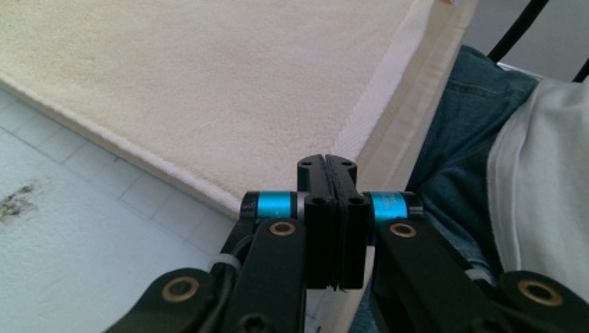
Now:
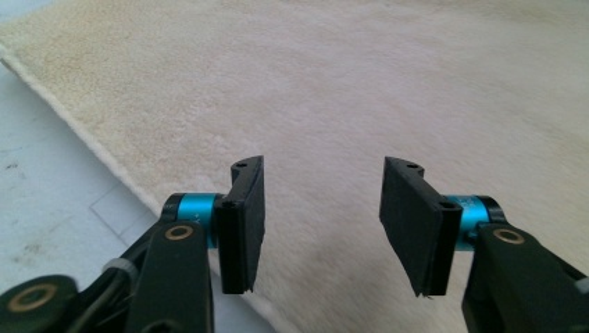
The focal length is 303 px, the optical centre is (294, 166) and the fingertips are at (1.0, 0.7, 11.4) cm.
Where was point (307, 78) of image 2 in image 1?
[163, 17]
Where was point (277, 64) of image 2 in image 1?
[140, 11]
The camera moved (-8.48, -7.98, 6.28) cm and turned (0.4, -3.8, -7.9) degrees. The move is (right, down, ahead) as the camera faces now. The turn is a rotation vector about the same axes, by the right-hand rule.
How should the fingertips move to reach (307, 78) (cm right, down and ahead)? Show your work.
Match in image 1: (163, 17)
Lens distortion: small
With the camera's turn undone = (163, 17) rotated by (-0.4, 3.8, 7.9) degrees = (207, 8)
Parallax in x = 207 − 307 = -100 px
Pixels from centre = 207 − 294 = -87 px
Depth = (focal length × move right − pixels from centre × move ahead) ÷ parallax = (303 × (-8.48) − (-87) × 6.28) ÷ (-100) = (-2569.44 − (-546.36)) ÷ (-100) = -2023.08 ÷ (-100) = 20.2 cm
Right of the camera = (x − centre x) × depth ÷ focal length = (307 − 294) × 20.2 ÷ 303 = 0.9 cm
Down from the camera = (y − centre y) × depth ÷ focal length = (78 − 166) × 20.2 ÷ 303 = -5.9 cm
Offset = (right, down, depth) − fingertips = (0.9, -5.9, 20.2) − (1.0, 0.7, 11.4) = (-0.1, -6.6, 8.8) cm
If I closed now, would that point be between the fingertips? no
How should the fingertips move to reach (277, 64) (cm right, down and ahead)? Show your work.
Match in image 1: (140, 11)
Lens distortion: small
With the camera's turn undone = (140, 11) rotated by (-0.4, 3.8, 7.9) degrees = (187, 0)
Parallax in x = 187 − 277 = -90 px
Pixels from centre = 187 − 294 = -107 px
Depth = (focal length × move right − pixels from centre × move ahead) ÷ parallax = (303 × (-8.48) − (-107) × 6.28) ÷ (-90) = (-2569.44 − (-671.96)) ÷ (-90) = -1897.48 ÷ (-90) = 21.1 cm
Right of the camera = (x − centre x) × depth ÷ focal length = (277 − 294) × 21.1 ÷ 303 = -1.2 cm
Down from the camera = (y − centre y) × depth ÷ focal length = (64 − 166) × 21.1 ÷ 303 = -7.1 cm
Offset = (right, down, depth) − fingertips = (-1.2, -7.1, 21.1) − (1.0, 0.7, 11.4) = (-2.2, -7.8, 9.7) cm
If I closed now, would that point be between the fingertips? no
